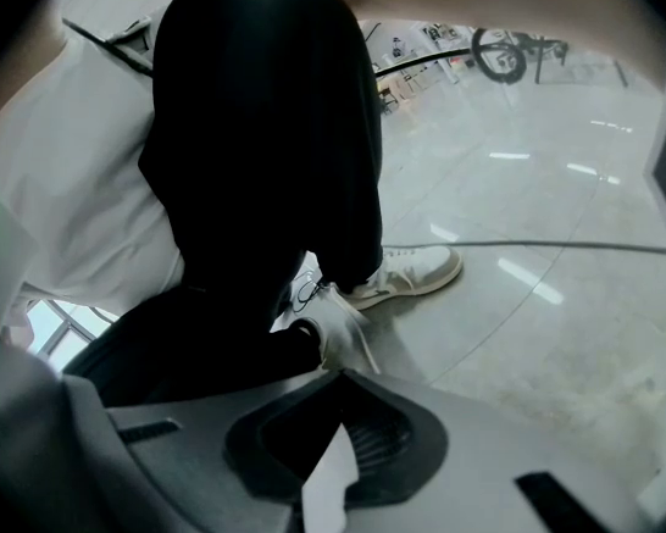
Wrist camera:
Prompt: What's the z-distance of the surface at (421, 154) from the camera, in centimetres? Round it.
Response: 73 centimetres.

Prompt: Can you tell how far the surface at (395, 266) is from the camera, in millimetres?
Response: 339 millimetres.

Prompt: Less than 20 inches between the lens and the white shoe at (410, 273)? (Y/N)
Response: Y.

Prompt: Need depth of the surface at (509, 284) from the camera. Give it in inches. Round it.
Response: 8 inches.

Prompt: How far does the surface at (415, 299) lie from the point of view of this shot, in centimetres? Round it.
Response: 33 centimetres.

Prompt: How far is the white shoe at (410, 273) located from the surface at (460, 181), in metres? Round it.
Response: 0.36 metres.

